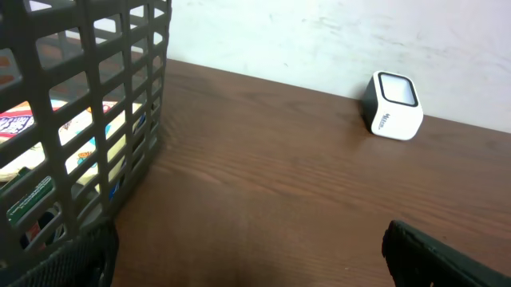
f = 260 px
### How much left-right adjustment before the fingers are lined up with the white boxy plastic scanner seen at (391,104)?
Right by 0.236 m.

### How far is the fingertip position from the basket seen at (65,184)?
~0.120 m.

